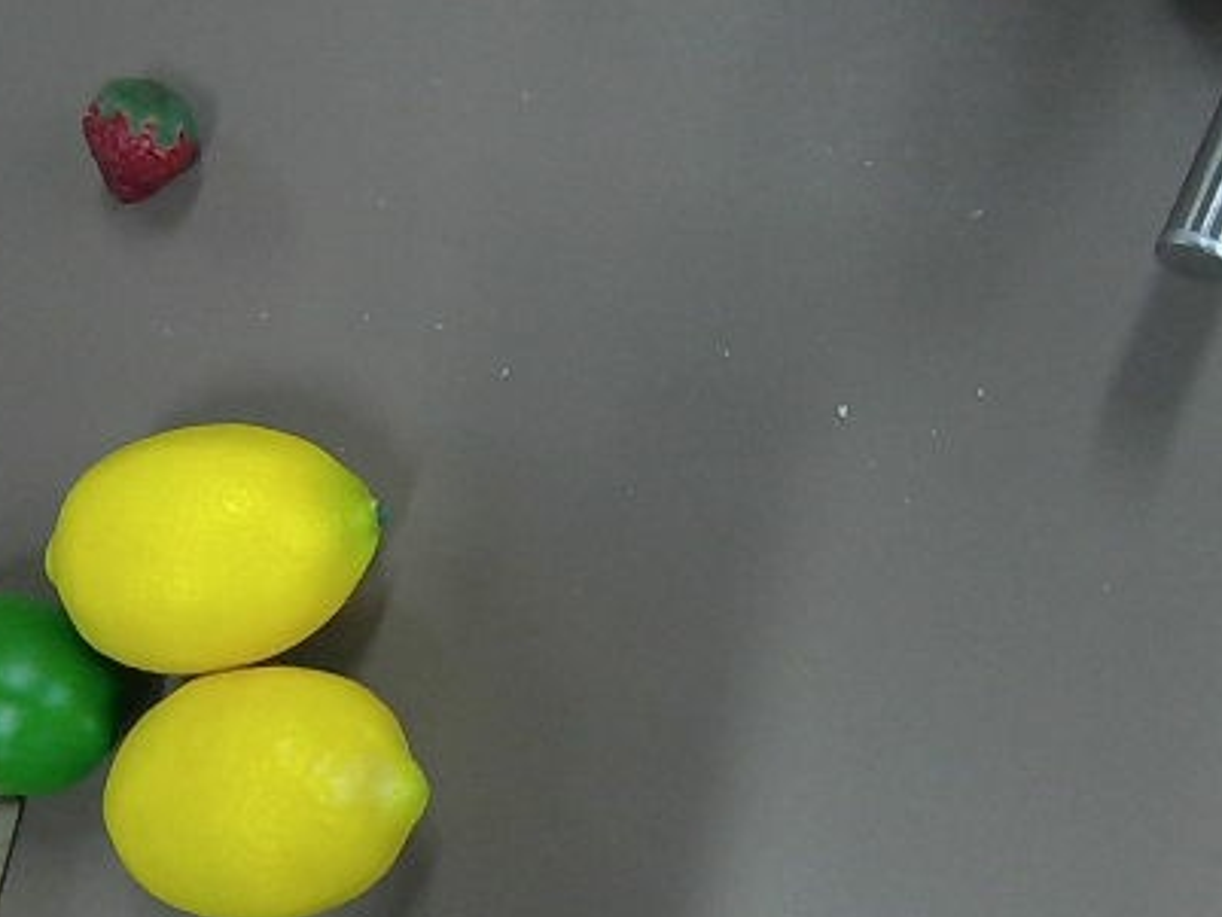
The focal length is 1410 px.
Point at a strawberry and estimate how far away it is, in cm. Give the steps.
Location: (138, 126)
Edge pixels: (114, 79), (167, 185)
Size in pixels = sqrt((167 - 114)^2 + (185 - 79)^2) = 119 px
Real size: about 3.3 cm
Depth = focal length * real size / size in pixels = 1410 * 3.3 / 119 = 39.1 cm
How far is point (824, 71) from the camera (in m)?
0.401
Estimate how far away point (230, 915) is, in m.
0.358
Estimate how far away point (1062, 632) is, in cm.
37.5
